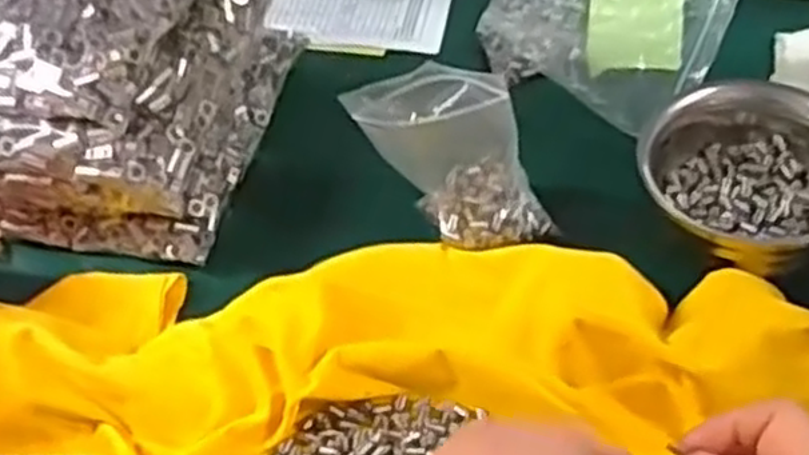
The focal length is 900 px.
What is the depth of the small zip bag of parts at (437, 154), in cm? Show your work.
Edge pixels: (424, 63), (492, 249)
Physical size ≈ 11.1 cm
Apparent size = sqrt((492 - 424)^2 + (249 - 63)^2) = 198 px
Distance from the camera = focal length * physical size / apparent size = 900 * 11.1 / 198 = 50.5 cm
